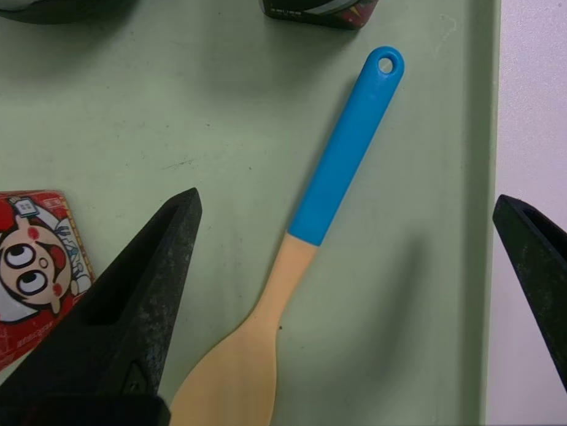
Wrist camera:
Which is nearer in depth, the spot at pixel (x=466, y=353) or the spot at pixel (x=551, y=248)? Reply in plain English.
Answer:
Closer: the spot at pixel (x=551, y=248)
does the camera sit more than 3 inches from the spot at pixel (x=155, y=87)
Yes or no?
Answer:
yes
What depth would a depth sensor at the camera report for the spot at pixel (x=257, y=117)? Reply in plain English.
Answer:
Depth: 6.3 inches.
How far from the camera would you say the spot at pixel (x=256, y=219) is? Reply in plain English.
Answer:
6.4 inches.
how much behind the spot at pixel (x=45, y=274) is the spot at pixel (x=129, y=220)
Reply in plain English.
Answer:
Roughly 1.1 inches.
